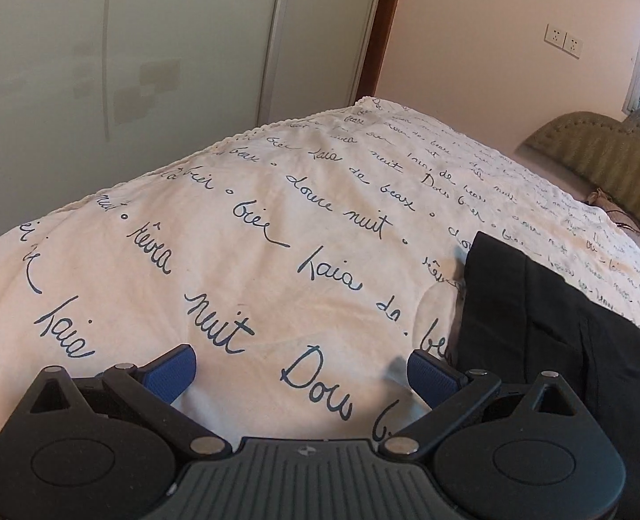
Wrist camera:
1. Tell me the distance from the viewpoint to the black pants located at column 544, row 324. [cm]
20
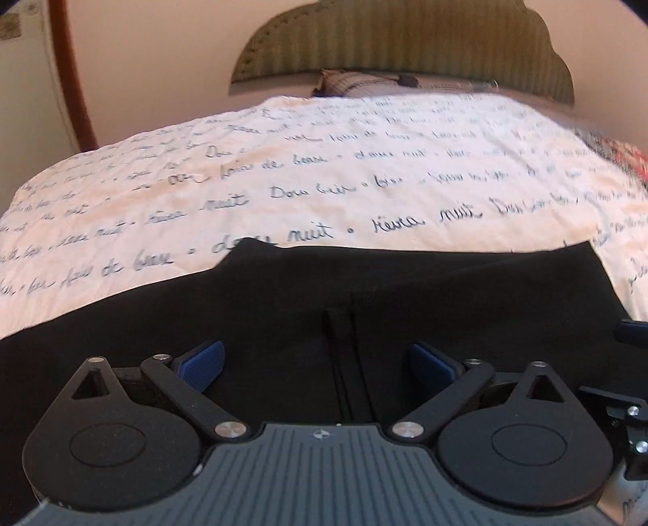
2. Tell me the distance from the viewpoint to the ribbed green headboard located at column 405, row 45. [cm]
107
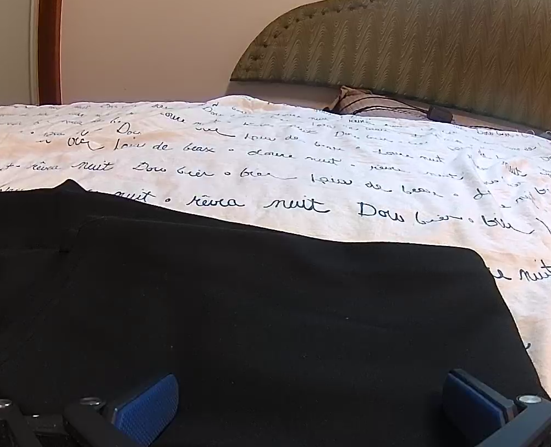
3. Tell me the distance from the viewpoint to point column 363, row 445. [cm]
12
